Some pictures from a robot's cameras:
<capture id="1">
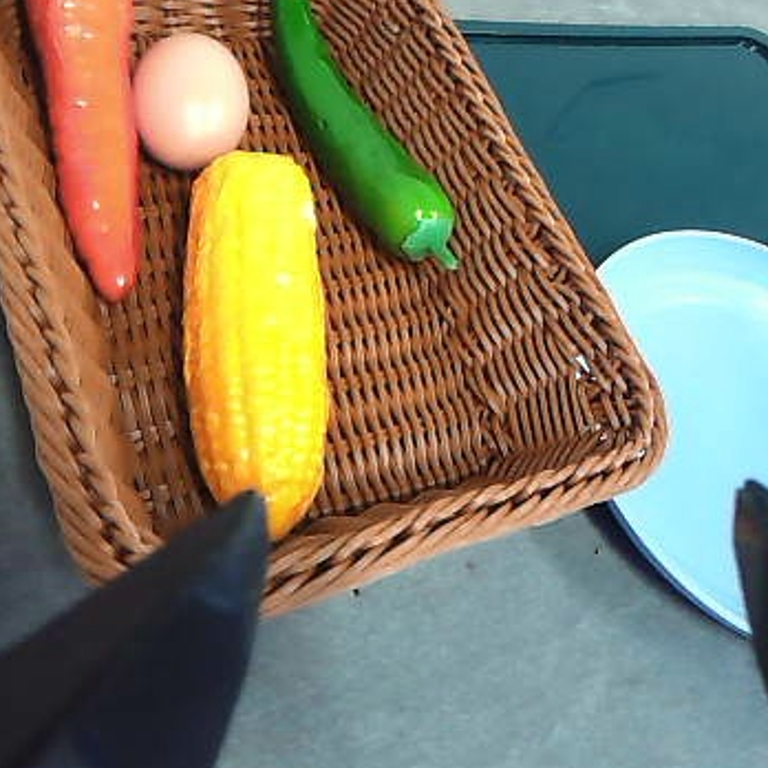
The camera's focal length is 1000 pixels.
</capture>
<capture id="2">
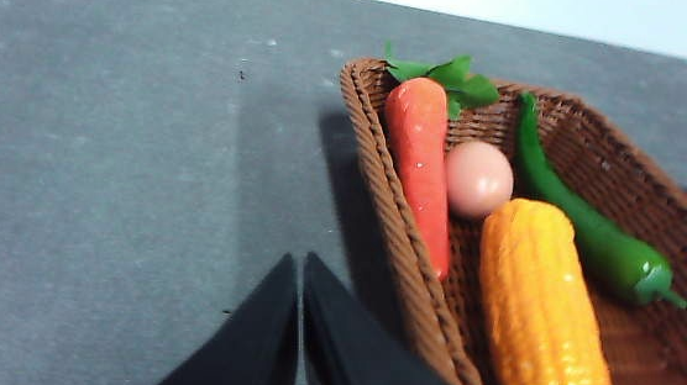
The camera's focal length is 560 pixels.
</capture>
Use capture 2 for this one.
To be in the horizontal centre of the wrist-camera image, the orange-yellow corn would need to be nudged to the left.
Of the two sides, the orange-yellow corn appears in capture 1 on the left.
